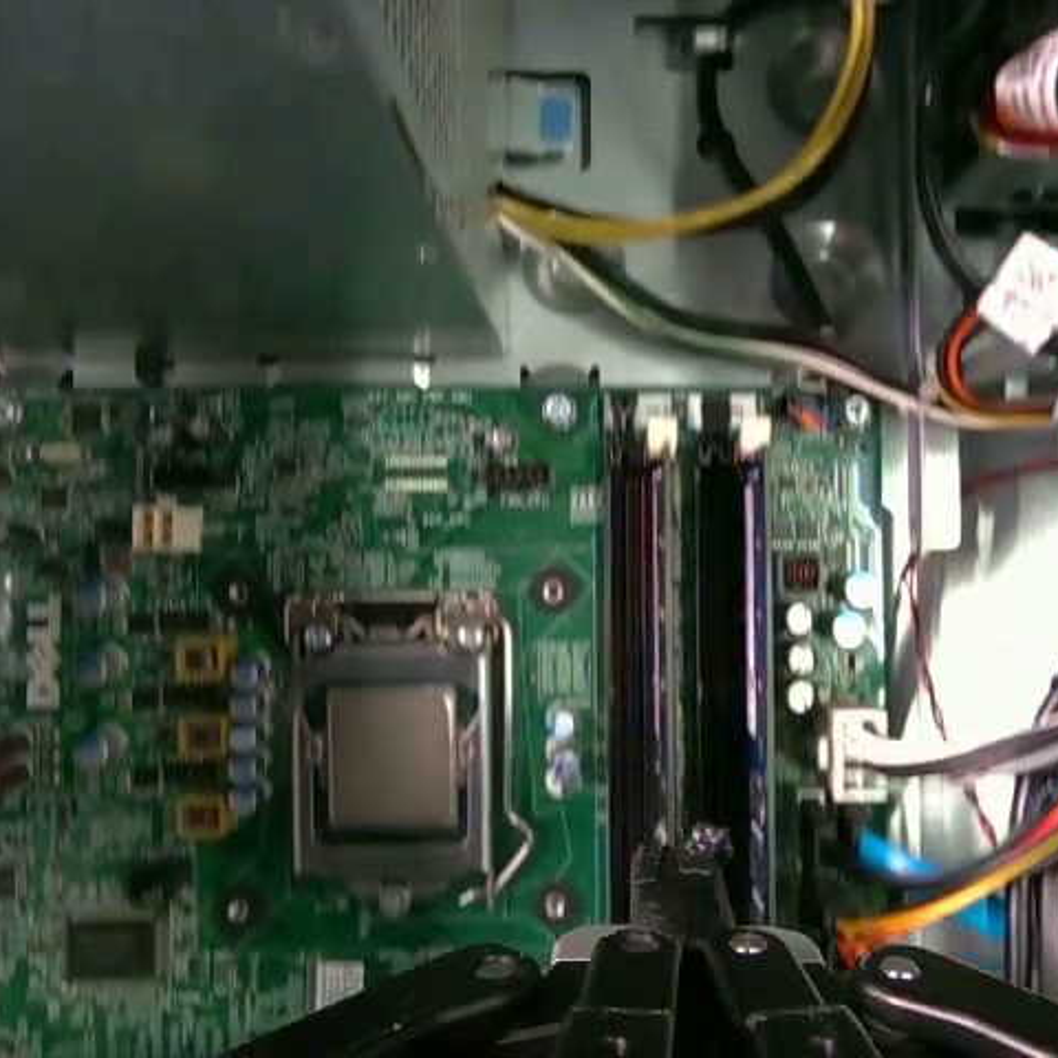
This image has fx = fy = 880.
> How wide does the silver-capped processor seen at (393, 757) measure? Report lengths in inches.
1.2
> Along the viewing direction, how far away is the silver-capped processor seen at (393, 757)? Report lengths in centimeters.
20.2
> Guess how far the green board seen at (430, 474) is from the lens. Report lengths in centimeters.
21.0
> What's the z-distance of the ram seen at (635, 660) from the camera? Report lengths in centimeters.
20.6
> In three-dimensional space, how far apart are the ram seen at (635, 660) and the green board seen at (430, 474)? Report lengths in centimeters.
6.6
